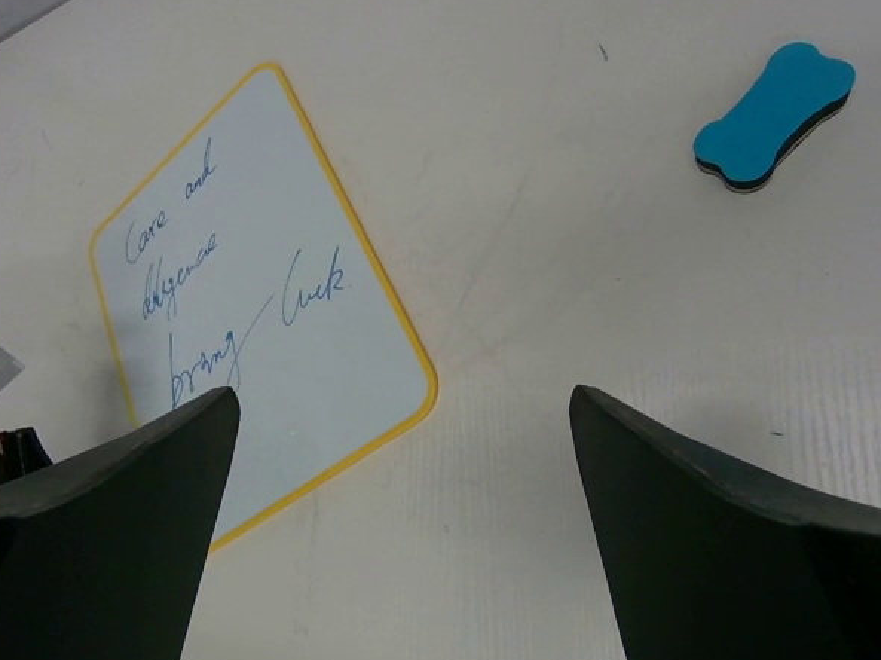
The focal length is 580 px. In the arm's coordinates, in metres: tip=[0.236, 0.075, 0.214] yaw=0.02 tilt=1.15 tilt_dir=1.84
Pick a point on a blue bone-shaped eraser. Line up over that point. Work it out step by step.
Blue bone-shaped eraser: at (773, 118)
Going straight down, the gripper lands at: (579, 427)
Gap right in the picture ~ 0.110 m
Gap up in the picture ~ 0.150 m
Picture right, in the arm's axes = (cos(yaw), sin(yaw)) = (cos(0.02), sin(0.02)) = (1.000, 0.020)
Picture up, in the arm's axes = (-sin(yaw), cos(yaw)) = (-0.020, 1.000)
Move = gap right * picture right + gap up * picture up = 0.110 * (1.000, 0.020) + 0.150 * (-0.020, 1.000) = (0.107, 0.152) m
Target = tip + move = (0.236, 0.075) + (0.107, 0.152) = (0.343, 0.227) m
Length of the move = sqrt(0.107**2 + 0.152**2) = 0.186 m
Lined up to begin with (within 0.02 m)? 0.186 >= 0.02, so no
